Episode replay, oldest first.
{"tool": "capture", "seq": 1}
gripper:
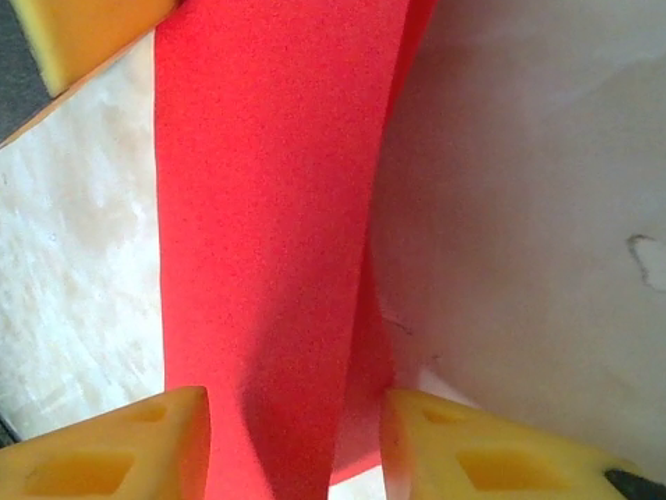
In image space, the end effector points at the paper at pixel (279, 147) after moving up.
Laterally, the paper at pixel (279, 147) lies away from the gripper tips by 0.3 cm to the left.
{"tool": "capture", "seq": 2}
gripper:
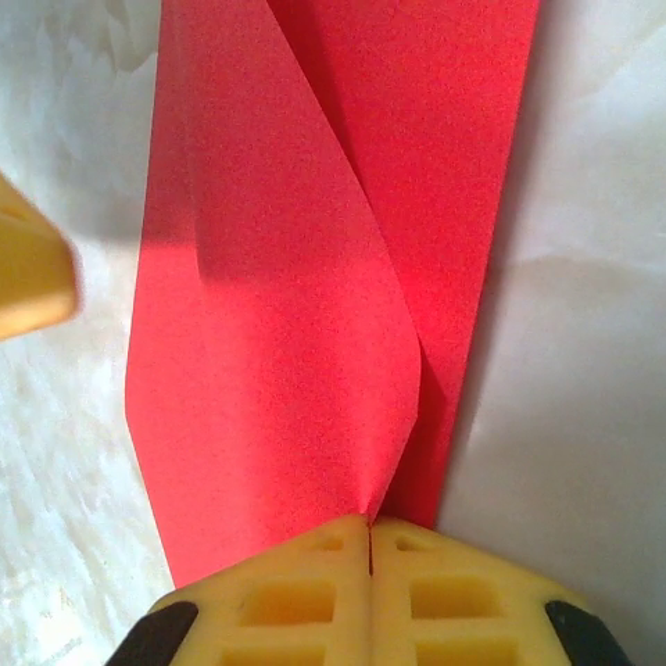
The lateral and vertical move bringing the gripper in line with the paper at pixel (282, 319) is 1.6 cm to the left and 3.3 cm up.
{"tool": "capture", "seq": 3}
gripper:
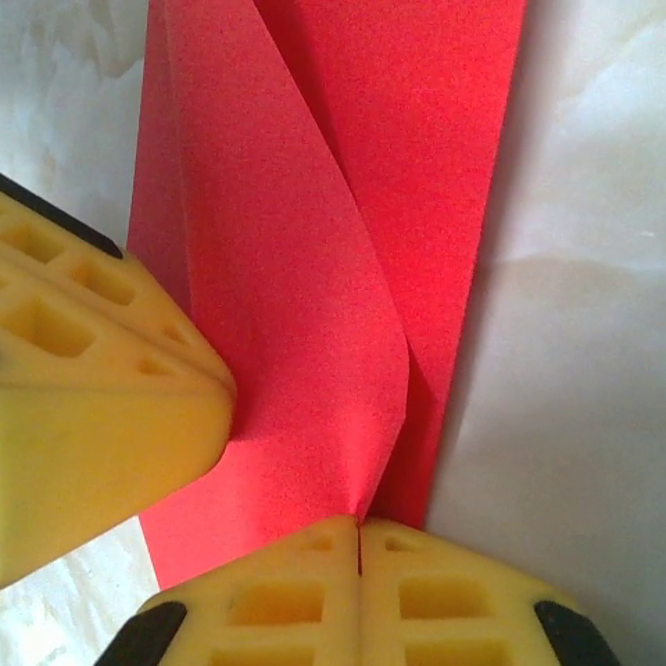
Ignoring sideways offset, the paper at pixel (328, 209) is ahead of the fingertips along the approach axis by 2.0 cm.
